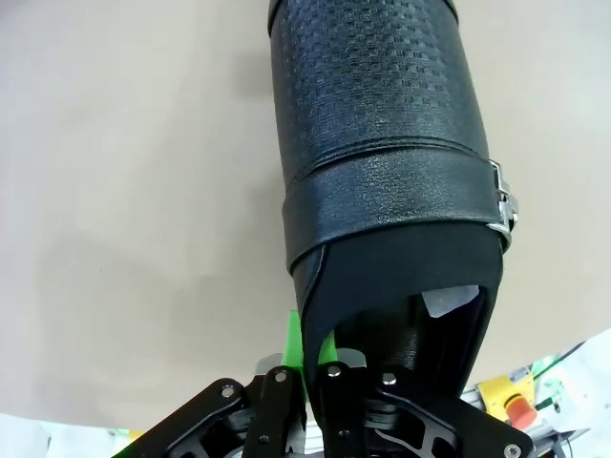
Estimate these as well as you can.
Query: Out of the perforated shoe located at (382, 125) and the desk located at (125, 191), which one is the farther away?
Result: desk
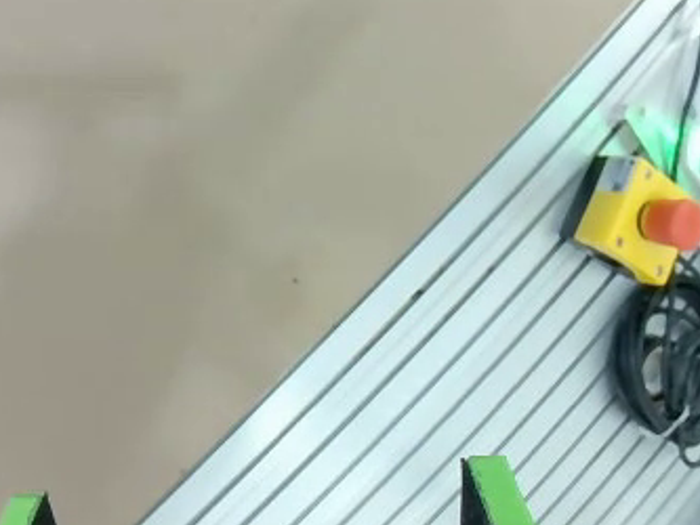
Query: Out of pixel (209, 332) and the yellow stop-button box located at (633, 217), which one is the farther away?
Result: yellow stop-button box located at (633, 217)
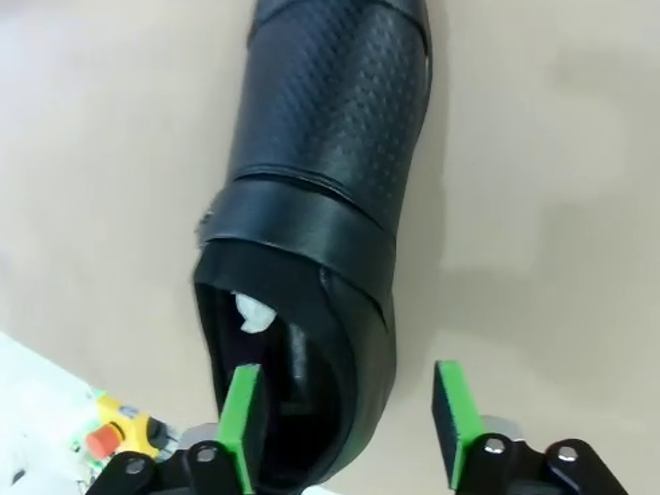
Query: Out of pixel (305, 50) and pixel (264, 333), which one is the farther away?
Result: pixel (264, 333)
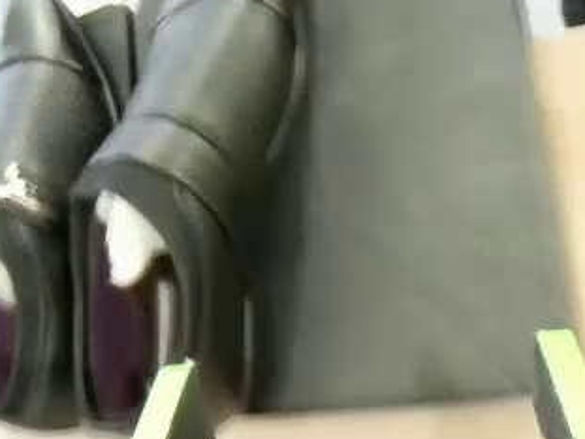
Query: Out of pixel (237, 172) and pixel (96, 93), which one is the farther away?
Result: pixel (96, 93)
